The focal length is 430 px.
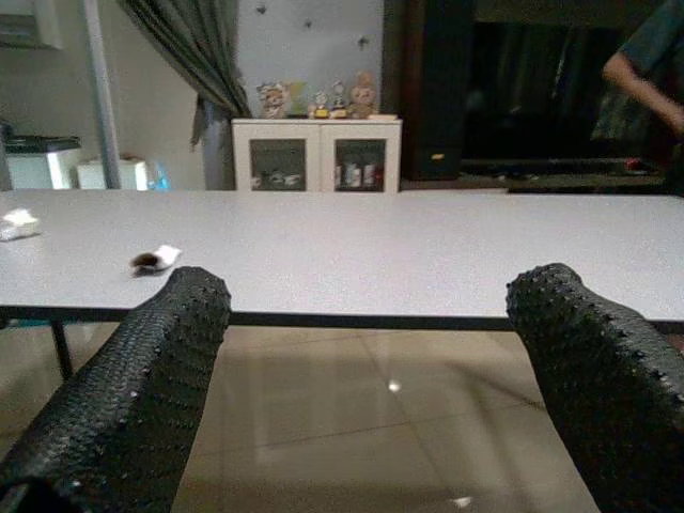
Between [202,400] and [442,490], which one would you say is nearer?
[202,400]

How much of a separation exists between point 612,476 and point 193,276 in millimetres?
84

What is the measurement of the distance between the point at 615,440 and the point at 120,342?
80 mm

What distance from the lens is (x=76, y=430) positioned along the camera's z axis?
58mm

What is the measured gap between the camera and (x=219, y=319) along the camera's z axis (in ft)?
0.32

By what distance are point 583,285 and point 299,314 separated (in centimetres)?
35.3

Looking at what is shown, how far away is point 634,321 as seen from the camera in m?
0.07

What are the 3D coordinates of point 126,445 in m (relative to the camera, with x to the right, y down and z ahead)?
(-0.029, 0.026, 0.060)

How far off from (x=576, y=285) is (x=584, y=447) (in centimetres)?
3.0

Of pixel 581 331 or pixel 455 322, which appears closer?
pixel 581 331

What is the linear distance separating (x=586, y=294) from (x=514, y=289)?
2.1 centimetres

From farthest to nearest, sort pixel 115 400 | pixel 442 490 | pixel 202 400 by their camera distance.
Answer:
pixel 442 490 → pixel 202 400 → pixel 115 400

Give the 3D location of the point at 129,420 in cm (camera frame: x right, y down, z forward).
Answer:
(-2.9, 2.3, 6.0)

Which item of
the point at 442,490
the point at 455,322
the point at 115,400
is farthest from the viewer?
the point at 442,490

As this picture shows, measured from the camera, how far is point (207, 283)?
0.09m

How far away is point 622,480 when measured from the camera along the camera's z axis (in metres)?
0.07

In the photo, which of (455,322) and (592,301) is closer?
(592,301)

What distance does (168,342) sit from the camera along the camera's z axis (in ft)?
0.24

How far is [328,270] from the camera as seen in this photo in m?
0.53

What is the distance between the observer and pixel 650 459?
6.2cm

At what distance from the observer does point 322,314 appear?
425 millimetres

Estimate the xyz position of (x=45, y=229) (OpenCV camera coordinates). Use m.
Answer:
(-0.475, -0.042, 0.702)
